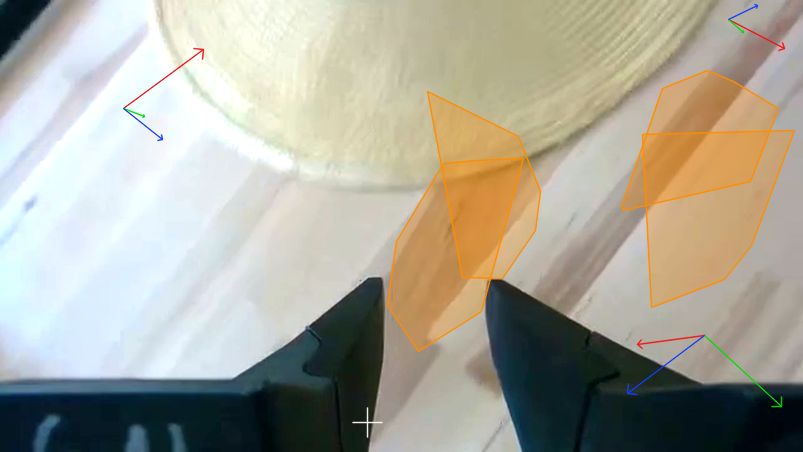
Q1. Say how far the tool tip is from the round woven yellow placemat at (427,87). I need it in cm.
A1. 14cm.

